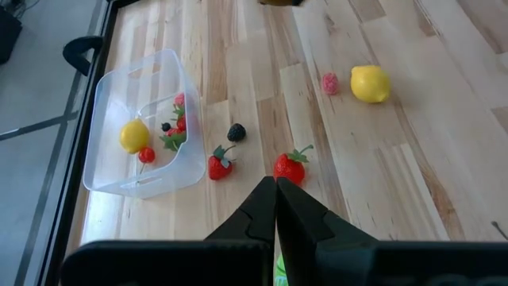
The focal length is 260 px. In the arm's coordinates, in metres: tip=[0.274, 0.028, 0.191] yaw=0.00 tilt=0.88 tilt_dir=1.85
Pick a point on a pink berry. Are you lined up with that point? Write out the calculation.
Pink berry: pixel (330, 82)
Spot straight below the gripper: (323, 244)
Offset right in the picture ≈ 0.035 m
Offset up in the picture ≈ 0.198 m
Picture right, in the arm's axes = (cos(yaw), sin(yaw)) = (cos(0.00), sin(0.00)) = (1.000, 0.000)
Picture up, in the arm's axes = (-sin(yaw), cos(yaw)) = (0.000, 1.000)
Move = offset right × picture right + offset up × picture up = 0.035 × (1.000, 0.000) + 0.198 × (0.000, 1.000) = (0.035, 0.198) m
New position = tip + move = (0.274, 0.028) + (0.035, 0.198) = (0.309, 0.226) m
Distance to move = √(0.035² + 0.198²) = 0.201 m
Lined up (within 0.02 m)? 0.201 ≥ 0.02, so no
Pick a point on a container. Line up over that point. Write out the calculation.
Container: pixel (138, 90)
Spot straight below the gripper: (323, 244)
Offset right in the picture ≈ -0.298 m
Offset up in the picture ≈ 0.274 m
Picture right, in the arm's axes = (cos(yaw), sin(yaw)) = (cos(0.00), sin(0.00)) = (1.000, 0.000)
Picture up, in the arm's axes = (-sin(yaw), cos(yaw)) = (0.000, 1.000)
Move = offset right × picture right + offset up × picture up = -0.298 × (1.000, 0.000) + 0.274 × (0.000, 1.000) = (-0.298, 0.274) m
New position = tip + move = (0.274, 0.028) + (-0.298, 0.274) = (-0.024, 0.302) m
Distance to move = √((-0.298)² + 0.274²) = 0.405 m
Lined up to begin with (within 0.02 m)? 0.405 ≥ 0.02, so no
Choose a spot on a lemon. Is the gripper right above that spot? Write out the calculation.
Lemon: pixel (369, 78)
Spot straight below the gripper: (323, 244)
Offset right in the picture ≈ 0.080 m
Offset up in the picture ≈ 0.182 m
Picture right, in the arm's axes = (cos(yaw), sin(yaw)) = (cos(0.00), sin(0.00)) = (1.000, 0.000)
Picture up, in the arm's axes = (-sin(yaw), cos(yaw)) = (0.000, 1.000)
Move = offset right × picture right + offset up × picture up = 0.080 × (1.000, 0.000) + 0.182 × (0.000, 1.000) = (0.080, 0.182) m
New position = tip + move = (0.274, 0.028) + (0.080, 0.182) = (0.354, 0.210) m
Distance to move = √(0.080² + 0.182²) = 0.199 m
Lined up (within 0.02 m)? 0.199 ≥ 0.02, so no
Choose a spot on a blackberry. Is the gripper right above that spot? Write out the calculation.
Blackberry: pixel (236, 133)
Spot straight below the gripper: (323, 244)
Offset right in the picture ≈ -0.096 m
Offset up in the picture ≈ 0.142 m
Picture right, in the arm's axes = (cos(yaw), sin(yaw)) = (cos(0.00), sin(0.00)) = (1.000, 0.000)
Picture up, in the arm's axes = (-sin(yaw), cos(yaw)) = (0.000, 1.000)
Move = offset right × picture right + offset up × picture up = -0.096 × (1.000, 0.000) + 0.142 × (0.000, 1.000) = (-0.096, 0.142) m
New position = tip + move = (0.274, 0.028) + (-0.096, 0.142) = (0.178, 0.170) m
Distance to move = √((-0.096)² + 0.142²) = 0.171 m
Lined up (within 0.02 m)? 0.171 ≥ 0.02, so no
